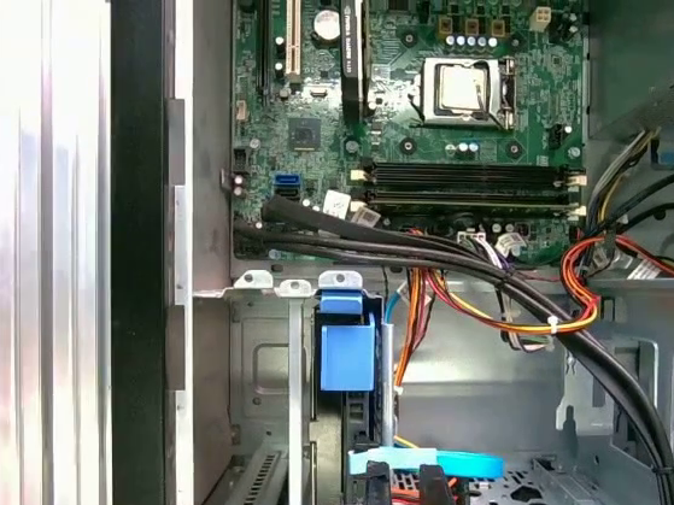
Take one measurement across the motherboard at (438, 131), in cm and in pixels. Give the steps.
Physical size ≈ 24.5 cm
Opposite edges: (233, 131), (581, 131)
Apparent size = 581 - 233 = 348 px
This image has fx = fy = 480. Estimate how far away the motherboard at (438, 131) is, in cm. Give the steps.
Depth = focal length · physical size / apparent size = 480 · 24.5 / 348 = 33.8 cm
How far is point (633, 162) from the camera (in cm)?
32.6
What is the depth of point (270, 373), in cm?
34.1
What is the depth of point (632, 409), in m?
0.235
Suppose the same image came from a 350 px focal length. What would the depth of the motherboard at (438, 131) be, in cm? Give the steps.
Depth = focal length · physical size / apparent size = 350 · 24.5 / 348 = 24.6 cm
